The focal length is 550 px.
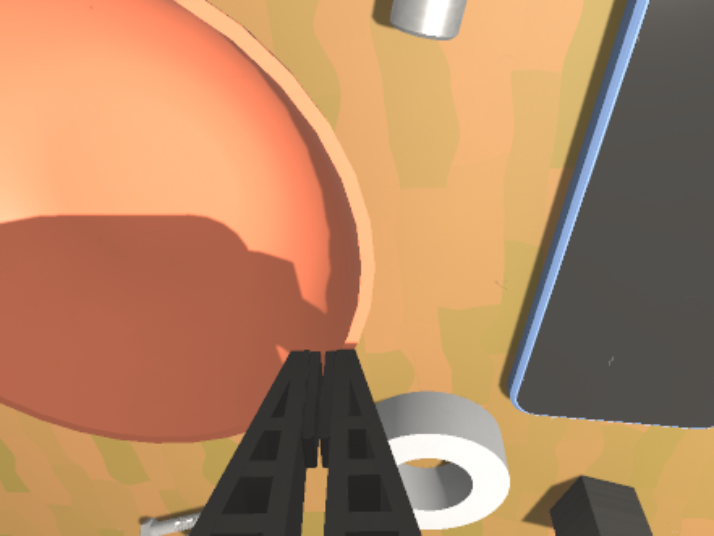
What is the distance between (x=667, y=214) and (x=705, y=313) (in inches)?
1.51

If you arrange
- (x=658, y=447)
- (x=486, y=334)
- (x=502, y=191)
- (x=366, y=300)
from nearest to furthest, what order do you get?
(x=366, y=300)
(x=502, y=191)
(x=486, y=334)
(x=658, y=447)

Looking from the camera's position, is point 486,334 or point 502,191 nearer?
point 502,191

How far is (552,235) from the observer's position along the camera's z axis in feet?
0.52

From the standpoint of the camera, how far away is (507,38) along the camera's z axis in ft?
0.42

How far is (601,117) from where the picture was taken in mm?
132

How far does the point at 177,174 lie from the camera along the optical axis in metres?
0.15

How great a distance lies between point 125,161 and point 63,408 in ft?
0.25

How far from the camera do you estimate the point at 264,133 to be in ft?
0.45

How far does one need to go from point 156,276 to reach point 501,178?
107 millimetres

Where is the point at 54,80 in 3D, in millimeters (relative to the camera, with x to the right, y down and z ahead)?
(-75, -47, 137)

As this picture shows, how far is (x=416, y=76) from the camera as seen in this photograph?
0.445 feet

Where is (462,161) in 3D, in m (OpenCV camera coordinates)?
(0.028, -0.029, 0.147)

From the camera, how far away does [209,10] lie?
0.09 m

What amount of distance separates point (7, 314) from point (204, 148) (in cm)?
7.8

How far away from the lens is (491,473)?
0.631ft
